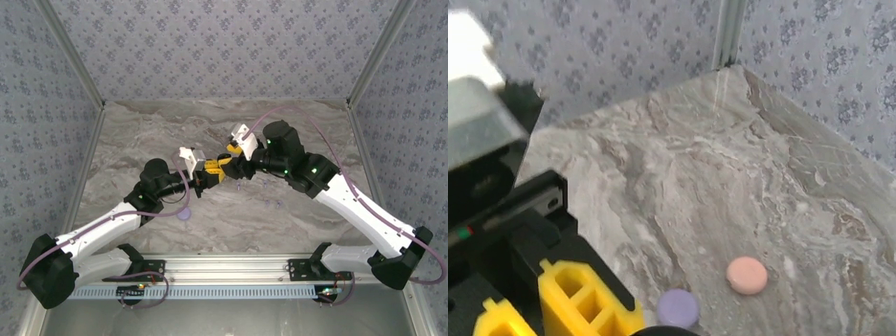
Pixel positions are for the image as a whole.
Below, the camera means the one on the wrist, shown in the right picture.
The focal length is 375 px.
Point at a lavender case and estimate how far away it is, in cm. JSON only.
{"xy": [678, 305], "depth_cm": 43.6}
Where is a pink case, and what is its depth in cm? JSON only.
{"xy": [746, 274], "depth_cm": 46.0}
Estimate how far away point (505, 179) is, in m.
0.114
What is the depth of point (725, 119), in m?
0.681
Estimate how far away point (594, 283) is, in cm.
14.8
